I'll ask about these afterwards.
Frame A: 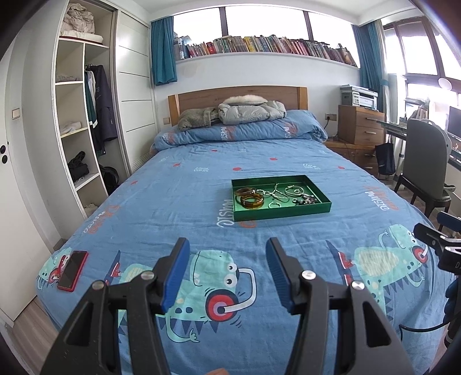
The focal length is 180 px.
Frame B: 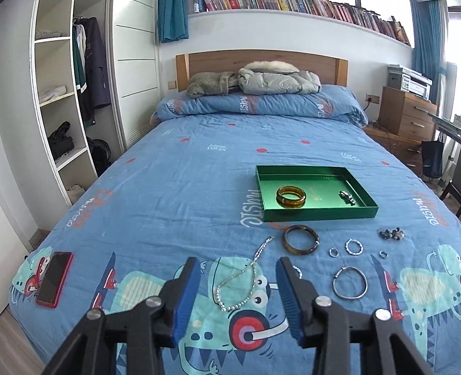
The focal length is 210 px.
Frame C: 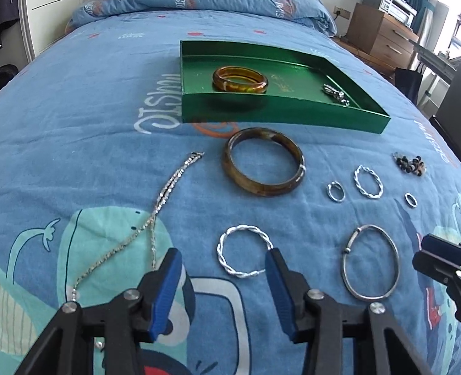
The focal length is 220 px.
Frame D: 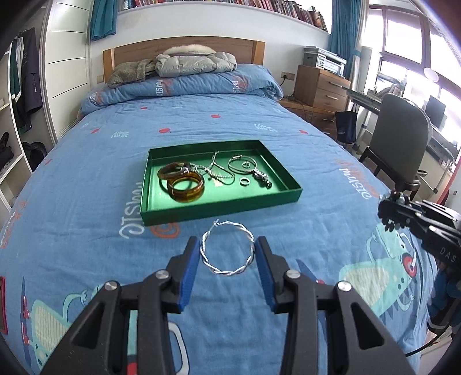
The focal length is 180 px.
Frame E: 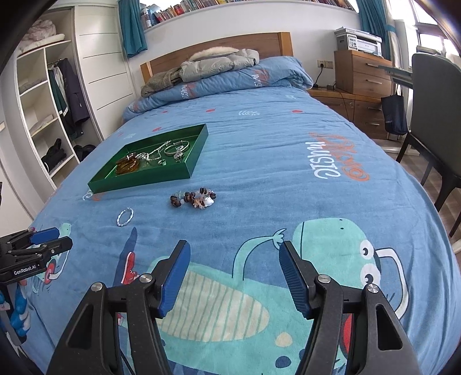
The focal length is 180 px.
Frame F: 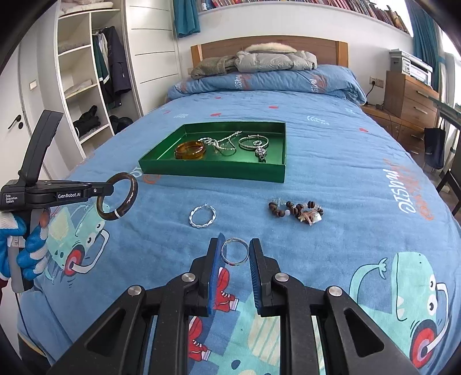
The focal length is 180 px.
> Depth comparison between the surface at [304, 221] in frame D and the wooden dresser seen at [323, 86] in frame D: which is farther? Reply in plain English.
Out of the surface at [304, 221] in frame D and the wooden dresser seen at [323, 86] in frame D, the one further from the camera is the wooden dresser seen at [323, 86] in frame D.
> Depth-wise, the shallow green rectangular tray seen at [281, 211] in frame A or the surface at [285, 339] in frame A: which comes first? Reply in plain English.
Comparing the shallow green rectangular tray seen at [281, 211] in frame A and the surface at [285, 339] in frame A, the smaller distance from the camera belongs to the surface at [285, 339] in frame A.
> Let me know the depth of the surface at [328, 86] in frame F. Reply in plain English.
Measured from the camera, the surface at [328, 86] in frame F is 92.7 centimeters away.
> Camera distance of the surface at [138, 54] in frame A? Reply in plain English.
The depth of the surface at [138, 54] in frame A is 127.7 centimeters.
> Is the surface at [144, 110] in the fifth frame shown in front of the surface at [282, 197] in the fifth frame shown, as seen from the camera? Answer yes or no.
No
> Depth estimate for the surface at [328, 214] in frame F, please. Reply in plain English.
Relative to the camera, the surface at [328, 214] in frame F sits at a depth of 22.6 centimeters.
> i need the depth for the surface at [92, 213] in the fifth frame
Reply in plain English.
The surface at [92, 213] in the fifth frame sits 30.4 centimeters from the camera.
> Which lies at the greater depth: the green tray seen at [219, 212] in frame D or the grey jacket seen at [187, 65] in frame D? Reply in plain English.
Measured from the camera, the farther of the green tray seen at [219, 212] in frame D and the grey jacket seen at [187, 65] in frame D is the grey jacket.
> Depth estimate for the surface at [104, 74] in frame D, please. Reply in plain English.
Relative to the camera, the surface at [104, 74] in frame D sits at a depth of 107.9 centimeters.
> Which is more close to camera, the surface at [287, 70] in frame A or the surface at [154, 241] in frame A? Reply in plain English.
The nearer to the camera, of the surface at [287, 70] in frame A and the surface at [154, 241] in frame A, is the surface at [154, 241] in frame A.
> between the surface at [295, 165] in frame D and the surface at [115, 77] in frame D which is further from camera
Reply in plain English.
Of the surface at [295, 165] in frame D and the surface at [115, 77] in frame D, the more remote from the camera is the surface at [115, 77] in frame D.
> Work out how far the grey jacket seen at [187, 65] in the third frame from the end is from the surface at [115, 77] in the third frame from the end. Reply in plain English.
The vector from the grey jacket seen at [187, 65] in the third frame from the end to the surface at [115, 77] in the third frame from the end has a length of 52.6 centimeters.
